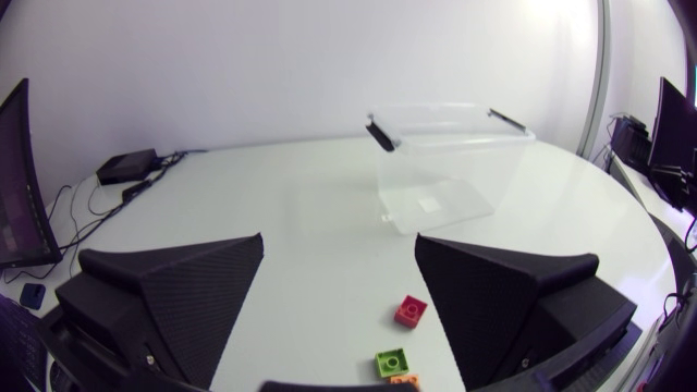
When you look at this photo, can you tell me which of the two, pixel (153, 199) or pixel (416, 332), is positioned farther away from the camera that took it? Tell me briefly.
Pixel (153, 199), I'd say.
How much more depth does pixel (506, 102) have than pixel (195, 233)? Tell me briefly.
Something like 34.5 cm.
Check if pixel (252, 48) is closer to camera than pixel (263, 149). Write 1 for yes and 0 for no.
1
I'd like the distance from the camera to pixel (232, 197). Tell me briefly.
Close to 51.4 cm.
How far do you reckon pixel (232, 197) is from pixel (153, 199)? Tell me briefly.
Somewhere around 24.5 cm.
Please estimate how far pixel (195, 233) lies from pixel (506, 102). Tell me briefly.
About 106.6 cm apart.
